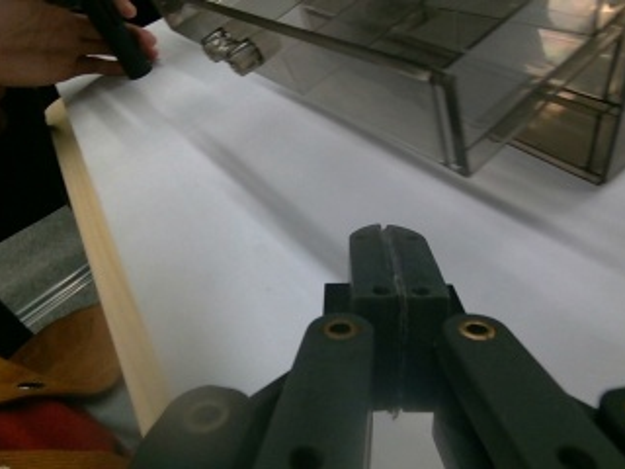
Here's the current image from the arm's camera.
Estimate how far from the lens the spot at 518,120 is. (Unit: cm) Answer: Looks like 10.5 cm.
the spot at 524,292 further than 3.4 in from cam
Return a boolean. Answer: true
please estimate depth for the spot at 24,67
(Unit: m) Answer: Roughly 0.382 m from the viewpoint.
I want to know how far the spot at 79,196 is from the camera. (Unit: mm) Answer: Close to 335 mm.
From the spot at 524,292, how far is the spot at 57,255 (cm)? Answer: Somewhere around 164.5 cm.
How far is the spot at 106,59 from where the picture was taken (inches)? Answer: I'd say 16.8 in.
